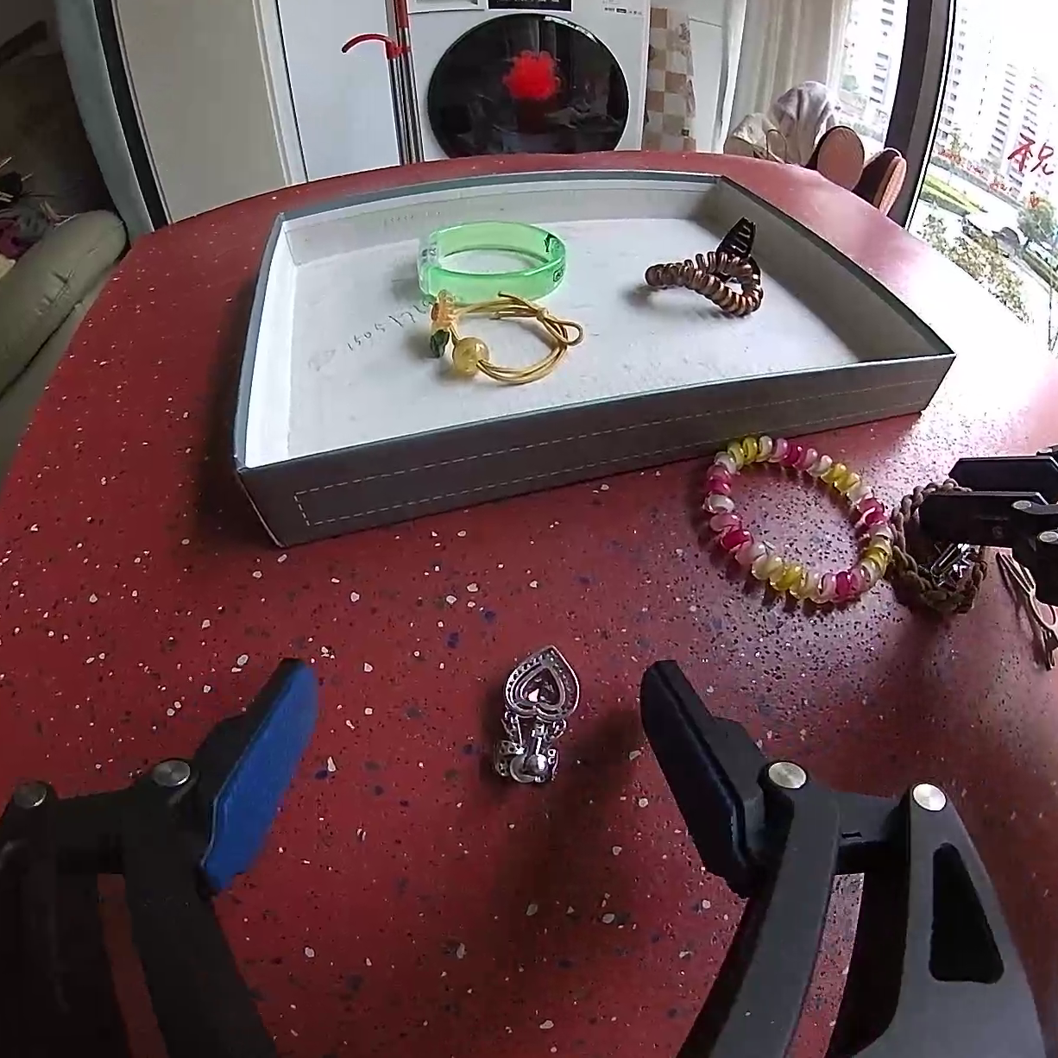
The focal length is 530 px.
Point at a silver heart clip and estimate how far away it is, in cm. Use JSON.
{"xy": [536, 723], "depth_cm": 11.9}
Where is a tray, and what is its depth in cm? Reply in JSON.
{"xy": [592, 462], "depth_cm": 15.8}
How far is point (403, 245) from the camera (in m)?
0.275
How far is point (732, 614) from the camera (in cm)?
13.7
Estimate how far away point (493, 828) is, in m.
0.109
